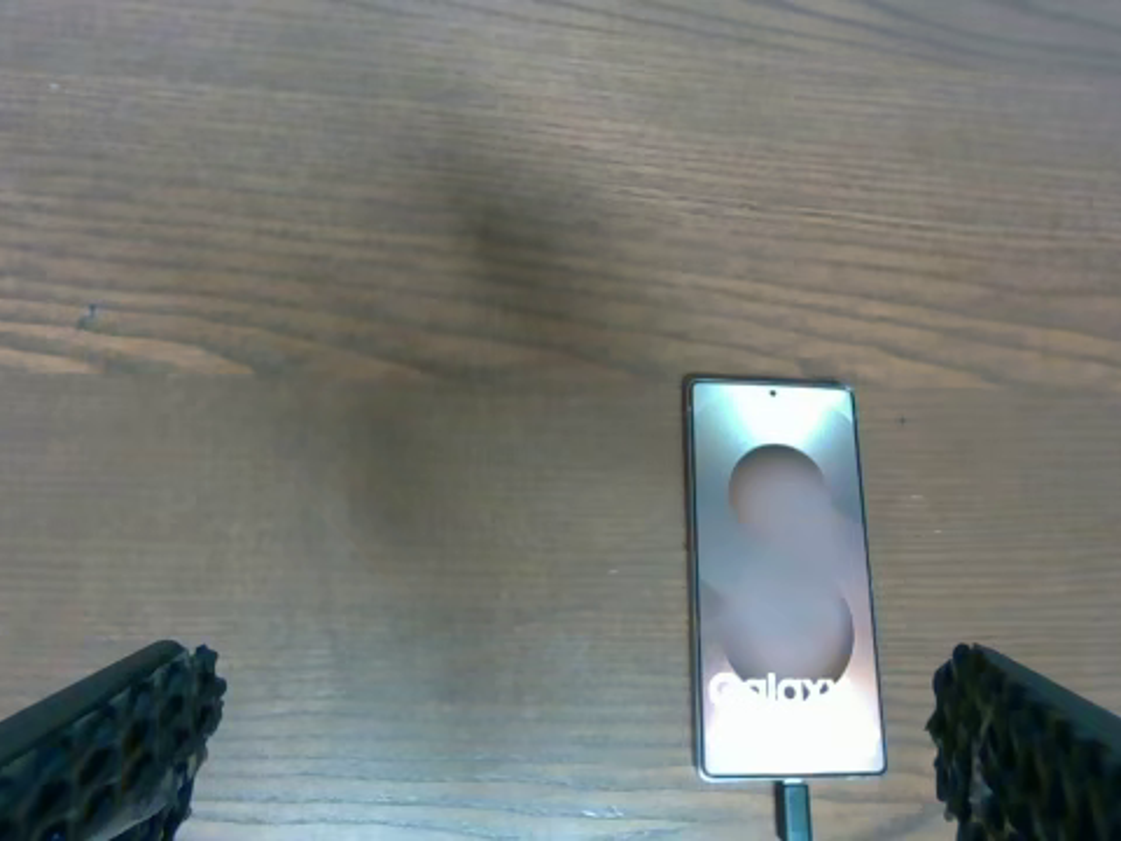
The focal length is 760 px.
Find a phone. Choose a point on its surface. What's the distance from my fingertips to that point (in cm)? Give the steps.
Where the fingertips would meet: pixel (568, 690), depth ≈ 9.5 cm
Phone: pixel (781, 561), depth ≈ 31.7 cm
Ahead = object depth − fingertip depth = 31.7 − 9.5 = 22.2 cm
Right of the fingertips ≈ 8.7 cm
Down from the fingertips ≈ 2.5 cm
Straight-line distance = √(ahead² + right² + down²) = √(22.2² + 8.7² + 2.5²) = 24.0 cm
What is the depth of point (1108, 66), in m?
0.439
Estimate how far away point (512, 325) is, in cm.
33.7
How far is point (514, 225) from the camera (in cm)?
35.1
